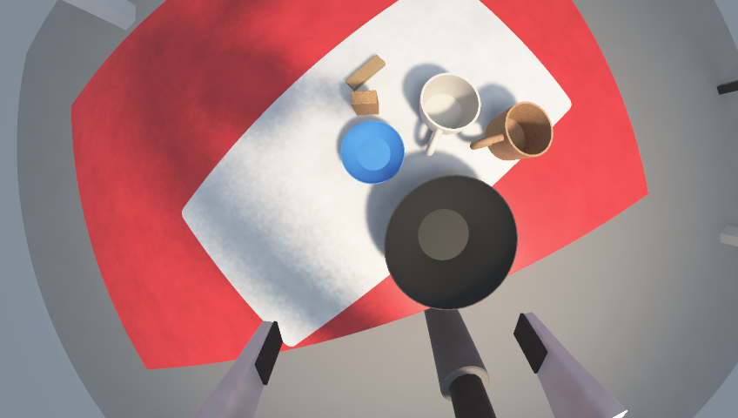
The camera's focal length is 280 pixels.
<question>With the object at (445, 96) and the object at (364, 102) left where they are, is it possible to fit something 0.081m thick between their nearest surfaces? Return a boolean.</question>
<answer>False</answer>
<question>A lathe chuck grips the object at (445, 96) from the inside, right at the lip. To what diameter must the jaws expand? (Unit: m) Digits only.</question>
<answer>0.072</answer>
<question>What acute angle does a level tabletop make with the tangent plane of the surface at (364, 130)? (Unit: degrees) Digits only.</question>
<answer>50</answer>
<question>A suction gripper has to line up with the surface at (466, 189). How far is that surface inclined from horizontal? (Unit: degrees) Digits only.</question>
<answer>59</answer>
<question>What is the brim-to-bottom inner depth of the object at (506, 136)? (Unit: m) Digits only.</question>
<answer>0.079</answer>
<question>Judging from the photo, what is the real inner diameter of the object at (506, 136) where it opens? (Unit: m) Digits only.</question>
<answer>0.066</answer>
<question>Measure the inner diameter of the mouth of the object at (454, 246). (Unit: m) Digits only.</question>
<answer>0.167</answer>
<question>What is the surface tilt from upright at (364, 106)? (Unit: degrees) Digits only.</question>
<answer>2</answer>
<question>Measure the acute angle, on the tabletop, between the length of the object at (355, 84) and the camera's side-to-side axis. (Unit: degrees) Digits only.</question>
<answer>42</answer>
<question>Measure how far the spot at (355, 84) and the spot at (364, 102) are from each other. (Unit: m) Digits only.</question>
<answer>0.066</answer>
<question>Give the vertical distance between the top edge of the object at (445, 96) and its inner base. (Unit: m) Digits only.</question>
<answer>0.061</answer>
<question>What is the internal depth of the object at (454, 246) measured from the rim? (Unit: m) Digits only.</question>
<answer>0.073</answer>
